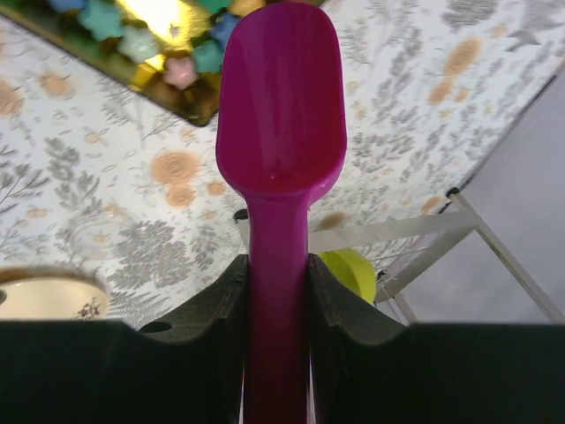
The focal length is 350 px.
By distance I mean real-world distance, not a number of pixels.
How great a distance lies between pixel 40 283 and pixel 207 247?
18.8 cm

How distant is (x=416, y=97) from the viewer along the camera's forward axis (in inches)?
14.96

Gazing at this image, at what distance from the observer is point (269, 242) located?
12.0 cm

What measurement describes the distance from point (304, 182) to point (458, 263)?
643mm

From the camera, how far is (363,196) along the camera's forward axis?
0.500m

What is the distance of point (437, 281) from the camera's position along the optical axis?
2.320 ft

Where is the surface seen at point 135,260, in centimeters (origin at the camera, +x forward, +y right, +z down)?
(42.3, -18.0, 5.4)

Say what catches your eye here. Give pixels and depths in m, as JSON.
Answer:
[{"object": "magenta scoop", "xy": [282, 106], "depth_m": 0.123}]

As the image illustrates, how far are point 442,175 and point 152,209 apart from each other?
1.409 ft

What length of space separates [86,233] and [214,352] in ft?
1.152

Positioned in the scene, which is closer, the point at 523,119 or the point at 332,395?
the point at 332,395

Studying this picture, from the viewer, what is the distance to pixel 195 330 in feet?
0.229

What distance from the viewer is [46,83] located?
0.768 ft

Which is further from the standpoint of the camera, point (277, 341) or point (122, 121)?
point (122, 121)

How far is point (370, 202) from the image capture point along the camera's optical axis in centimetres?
52.3

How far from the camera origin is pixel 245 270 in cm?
12.0

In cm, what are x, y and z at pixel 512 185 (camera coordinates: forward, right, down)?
(55.4, 37.0, -5.0)

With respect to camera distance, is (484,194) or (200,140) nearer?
(200,140)
